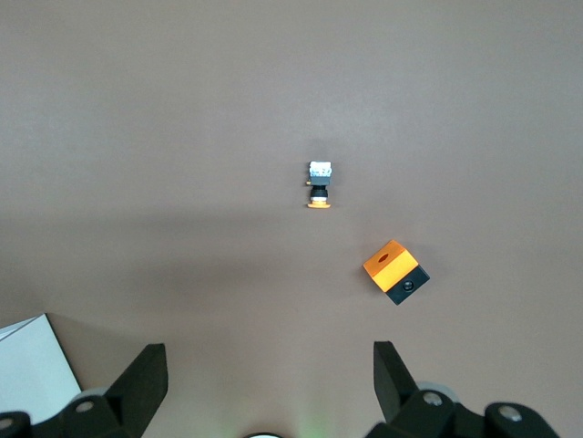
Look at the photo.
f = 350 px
Query: Determine whether the block at (392, 268) is within 20 cm of the end-effector fingertips.
a. Yes
b. No
Result: b
